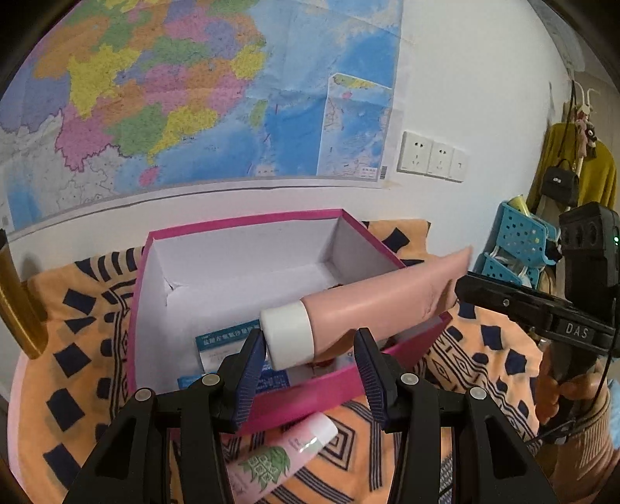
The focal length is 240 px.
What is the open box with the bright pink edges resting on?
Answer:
The open box is resting on an orange cloth with a dark pattern.
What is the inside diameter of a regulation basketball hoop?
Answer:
About 46 cm (18 inches)
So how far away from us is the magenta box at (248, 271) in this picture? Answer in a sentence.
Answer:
I'd say 37.0cm.
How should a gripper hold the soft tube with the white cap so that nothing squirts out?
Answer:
Grip it lightly, without squeezing the body.
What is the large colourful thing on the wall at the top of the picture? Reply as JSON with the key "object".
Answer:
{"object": "map"}
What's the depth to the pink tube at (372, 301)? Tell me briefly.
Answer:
12.5cm or so.
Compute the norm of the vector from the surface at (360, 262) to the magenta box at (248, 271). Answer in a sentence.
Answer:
It's about 17.4cm.
